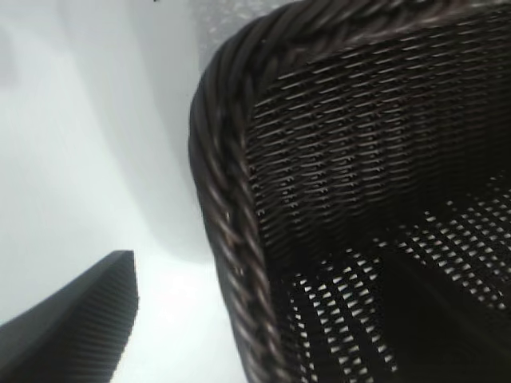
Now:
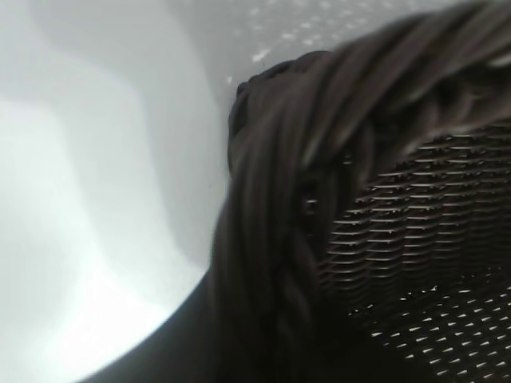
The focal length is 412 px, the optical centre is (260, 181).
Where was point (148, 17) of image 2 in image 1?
[148, 53]
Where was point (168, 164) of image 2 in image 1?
[174, 163]
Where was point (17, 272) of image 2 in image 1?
[65, 260]
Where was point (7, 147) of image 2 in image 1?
[53, 159]
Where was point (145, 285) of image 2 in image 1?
[165, 264]
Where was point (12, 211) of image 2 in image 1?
[59, 209]
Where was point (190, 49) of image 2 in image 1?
[181, 73]
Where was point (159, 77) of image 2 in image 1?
[160, 96]
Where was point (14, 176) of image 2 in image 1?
[59, 182]
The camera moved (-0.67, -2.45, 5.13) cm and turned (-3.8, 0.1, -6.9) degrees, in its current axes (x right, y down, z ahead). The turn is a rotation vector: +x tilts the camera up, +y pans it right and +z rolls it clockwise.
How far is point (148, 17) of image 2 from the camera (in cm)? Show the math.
Same point in image 1: (148, 53)
Lens distortion: small
Without the rotation = (148, 53) rotated by (3.8, -0.1, 6.9) degrees = (163, 9)
Shift in x = 163 - 148 = 15 px
Pixels from centre = 163 - 260 = -97 px
Depth = (focal length × move right - pixels from centre × move ahead) / shift = (412 × (-0.67) - (-97) × 5.13) / 15 = (-276.04 - (-497.61)) / 15 = 221.57 / 15 = 14.8 cm
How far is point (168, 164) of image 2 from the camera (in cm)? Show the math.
Same point in image 1: (174, 163)
Lens distortion: small
Without the rotation = (174, 163) rotated by (3.8, -0.1, 6.9) degrees = (177, 125)
Shift in y = 125 - 164 = -39 px
Pixels from centre = 125 - 181 = -56 px
Depth = (focal length × move down - pixels from centre × move ahead) / shift = (412 × (-2.45) - (-56) × 5.13) / (-39) = (-1009.4 - (-287.28)) / (-39) = -722.12 / (-39) = 18.5 cm
